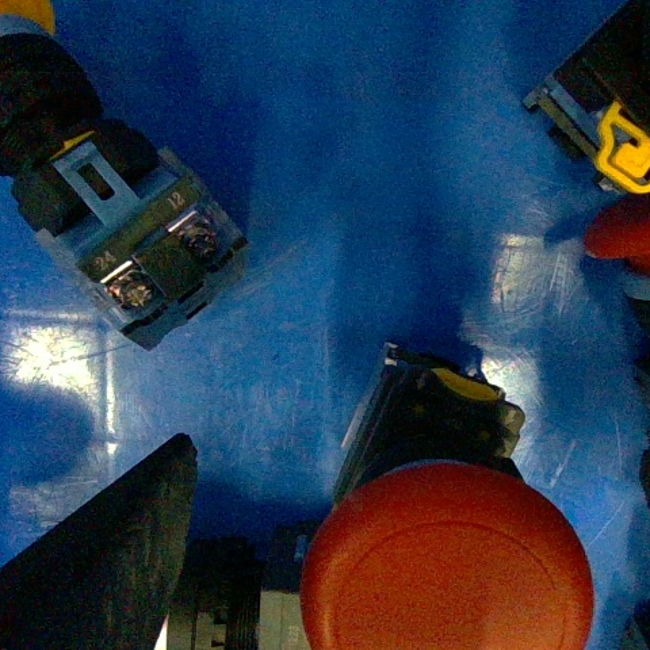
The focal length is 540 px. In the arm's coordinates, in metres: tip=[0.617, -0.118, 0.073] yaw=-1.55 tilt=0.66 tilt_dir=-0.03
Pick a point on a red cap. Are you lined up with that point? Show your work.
Red cap: pixel (447, 561)
Spot straight below the gripper: (410, 445)
Gap right in the image ~ -0.001 m
Gap up in the image ~ -0.011 m
Image right, in the arm's axes = (cos(yaw), sin(yaw)) = (cos(-1.55), sin(-1.55)) = (0.021, -1.000)
Image up, in the arm's axes = (-sin(yaw), cos(yaw)) = (1.000, 0.021)
Move = gap right * image right + gap up * image up = -0.001 * (0.021, -1.000) + (-0.011) * (1.000, 0.021) = (-0.011, 0.001) m
Goal = tip + move = (0.617, -0.118) + (-0.011, 0.001) = (0.606, -0.117) m
Length of the move = sqrt((-0.011)**2 + 0.001**2) = 0.011 m
Lined up (within 0.02 m)? 0.011 < 0.02, so yes
